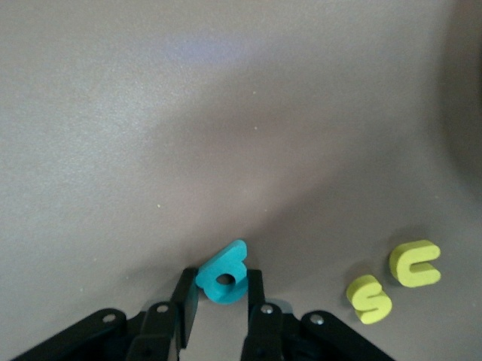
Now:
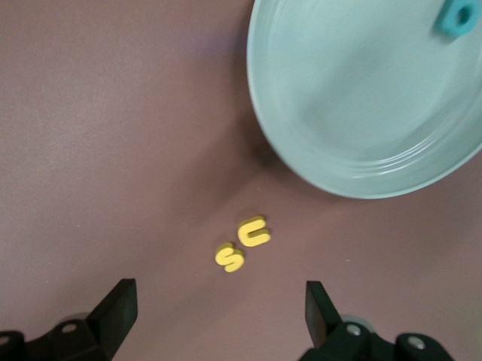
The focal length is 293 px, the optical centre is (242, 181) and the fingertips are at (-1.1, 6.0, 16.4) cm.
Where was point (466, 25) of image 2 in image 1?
out of view
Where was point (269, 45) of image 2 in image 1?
out of view
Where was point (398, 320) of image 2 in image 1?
out of view
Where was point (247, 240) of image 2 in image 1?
[407, 275]
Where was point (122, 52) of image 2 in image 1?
out of view
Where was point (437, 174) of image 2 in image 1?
out of view
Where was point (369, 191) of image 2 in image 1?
out of view
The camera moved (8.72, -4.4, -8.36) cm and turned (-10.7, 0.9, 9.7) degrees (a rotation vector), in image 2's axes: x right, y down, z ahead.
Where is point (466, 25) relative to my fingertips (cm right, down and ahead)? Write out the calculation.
Match in image 1: out of view, so can't triangulate
Depth ≈ 19.8 cm
Right of the camera ≈ 15.3 cm
Down from the camera ≈ -10.7 cm
From the fingertips = (right, down, depth) - fingertips = (15.3, -10.7, 19.8) - (-1.1, 6.0, 16.4) = (16.4, -16.7, 3.4) cm
Would closing now pinch that exact spot? no
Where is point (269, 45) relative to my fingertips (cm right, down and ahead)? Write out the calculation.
Match in image 1: out of view, so can't triangulate
Depth ≈ 19.0 cm
Right of the camera = (x - centre x) * depth / focal length = (269 - 242) * 19.0 / 293 = 1.8 cm
Down from the camera = (y - centre y) * depth / focal length = (45 - 181) * 19.0 / 293 = -8.8 cm
From the fingertips = (right, down, depth) - fingertips = (1.8, -8.8, 19.0) - (-1.1, 6.0, 16.4) = (2.9, -14.8, 2.6) cm
Would closing now pinch that exact spot? no
